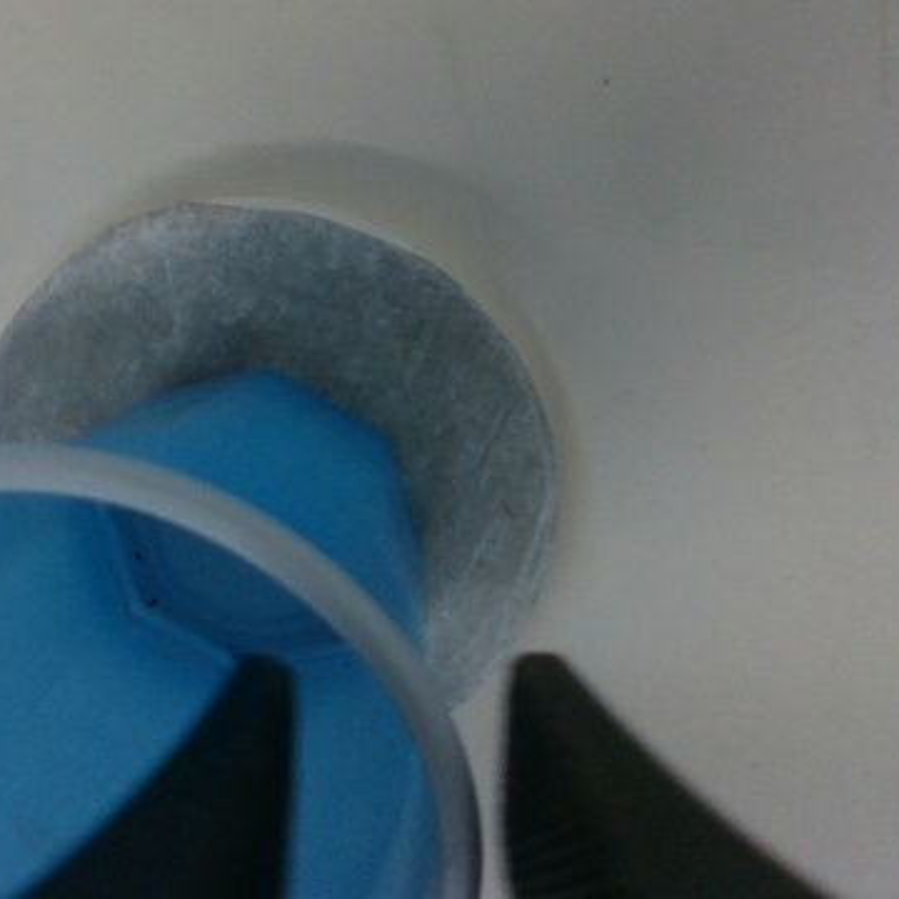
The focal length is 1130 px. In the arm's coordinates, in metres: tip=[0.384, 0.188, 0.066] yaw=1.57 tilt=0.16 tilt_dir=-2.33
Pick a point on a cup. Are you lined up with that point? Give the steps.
Cup: at (8, 675)
Going straight down, the gripper lands at: (410, 598)
Error right in the image ≈ -0.057 m
Error up in the image ≈ -0.009 m
Image right, in the arm's axes = (cos(yaw), sin(yaw)) = (cos(1.57), sin(1.57)) = (0.001, 1.000)
Image up, in the arm's axes = (-sin(yaw), cos(yaw)) = (-1.000, 0.001)
Move = error right × image right + error up × image up = -0.057 × (0.001, 1.000) + (-0.009) × (-1.000, 0.001) = (0.009, -0.057) m
Target = tip + move = (0.384, 0.188) + (0.009, -0.057) = (0.393, 0.131) m
Distance to move = √(0.009² + (-0.057)²) = 0.058 m
Lined up (within 0.02 m)? 0.058 ≥ 0.02, so no
